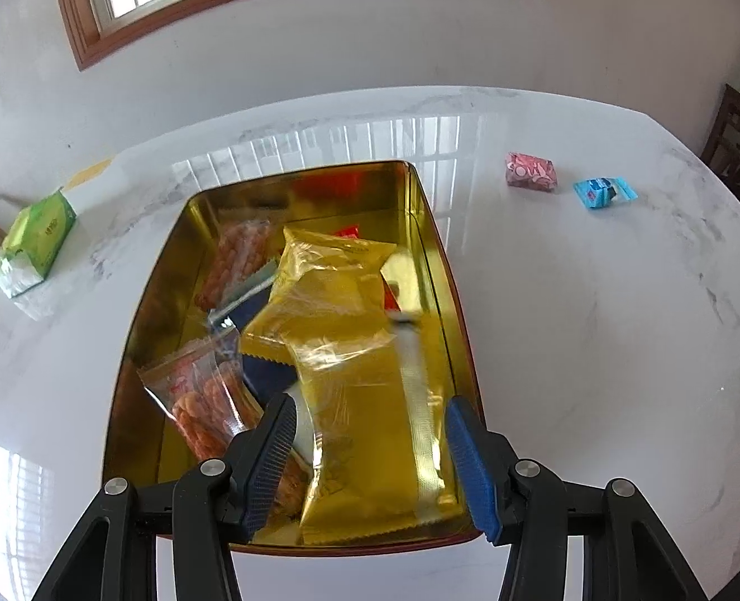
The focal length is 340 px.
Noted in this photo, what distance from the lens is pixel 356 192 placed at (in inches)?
10.10

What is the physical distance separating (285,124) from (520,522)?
0.489m

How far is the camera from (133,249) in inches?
11.34

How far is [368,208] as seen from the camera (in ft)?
0.881

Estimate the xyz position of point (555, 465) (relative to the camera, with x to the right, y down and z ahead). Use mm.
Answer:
(100, 88, 149)

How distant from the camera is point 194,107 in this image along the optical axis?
0.889m

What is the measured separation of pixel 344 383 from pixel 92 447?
199mm

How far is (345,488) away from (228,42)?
114.7 cm

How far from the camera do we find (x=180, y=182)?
1.173 ft

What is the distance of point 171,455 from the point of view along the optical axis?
16.2 cm

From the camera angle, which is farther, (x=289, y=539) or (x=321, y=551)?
(x=289, y=539)

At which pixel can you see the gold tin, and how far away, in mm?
(426, 224), 204 mm

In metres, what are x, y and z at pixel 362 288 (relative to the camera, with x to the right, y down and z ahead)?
(-0.004, -0.006, 0.181)

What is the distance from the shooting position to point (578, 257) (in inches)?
9.34

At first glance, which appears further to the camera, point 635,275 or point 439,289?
point 635,275

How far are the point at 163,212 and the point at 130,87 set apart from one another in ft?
3.056

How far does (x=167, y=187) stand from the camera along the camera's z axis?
355mm

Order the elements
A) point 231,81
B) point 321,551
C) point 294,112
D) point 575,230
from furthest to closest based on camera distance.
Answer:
1. point 231,81
2. point 294,112
3. point 575,230
4. point 321,551
